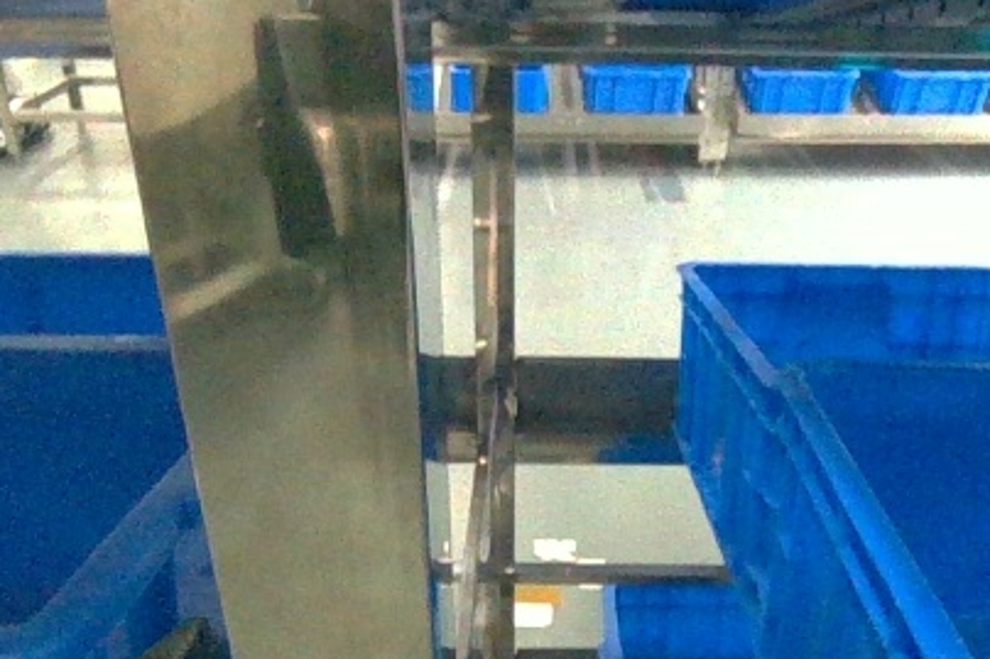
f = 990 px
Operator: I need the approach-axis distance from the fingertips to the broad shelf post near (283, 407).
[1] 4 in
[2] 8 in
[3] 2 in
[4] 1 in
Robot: 3
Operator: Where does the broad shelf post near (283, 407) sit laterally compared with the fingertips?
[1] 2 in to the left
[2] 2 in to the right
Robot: 1
